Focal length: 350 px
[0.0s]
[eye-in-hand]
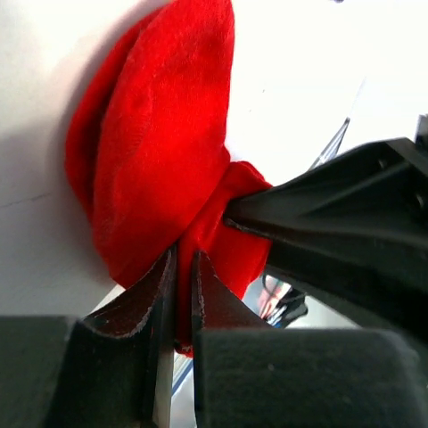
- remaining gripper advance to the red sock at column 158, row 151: 0.007 m.
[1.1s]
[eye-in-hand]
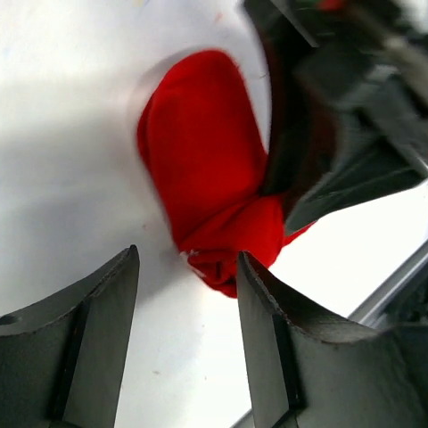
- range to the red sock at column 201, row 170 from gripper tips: 0.050 m.
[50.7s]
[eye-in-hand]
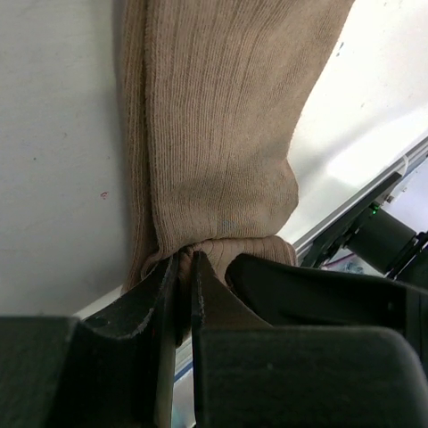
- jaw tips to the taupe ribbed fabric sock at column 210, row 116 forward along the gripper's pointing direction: 0.013 m.
